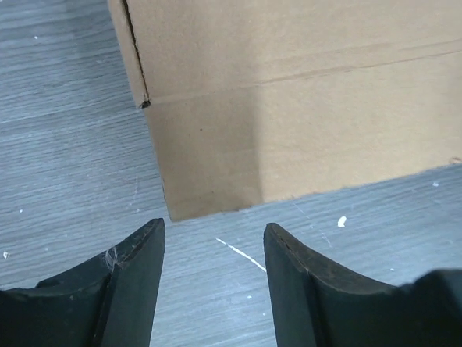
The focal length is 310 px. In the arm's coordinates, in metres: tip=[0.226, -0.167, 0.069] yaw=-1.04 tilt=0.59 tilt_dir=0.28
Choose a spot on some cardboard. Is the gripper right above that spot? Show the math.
Cardboard: pixel (278, 99)
Spot straight below the gripper: (197, 186)
Gap right in the picture ≈ 0.028 m
Gap up in the picture ≈ 0.059 m
Picture right, in the arm's axes = (cos(yaw), sin(yaw)) = (cos(-1.04), sin(-1.04)) = (0.506, -0.862)
Picture up, in the arm's axes = (-sin(yaw), cos(yaw)) = (0.862, 0.506)
Move = gap right × picture right + gap up × picture up = 0.028 × (0.506, -0.862) + 0.059 × (0.862, 0.506) = (0.065, 0.006) m
Target = tip + move = (0.226, -0.167) + (0.065, 0.006) = (0.291, -0.161) m
Distance to move = √(0.065² + 0.006²) = 0.065 m
Lined up (within 0.02 m)? 0.065 ≥ 0.02, so no
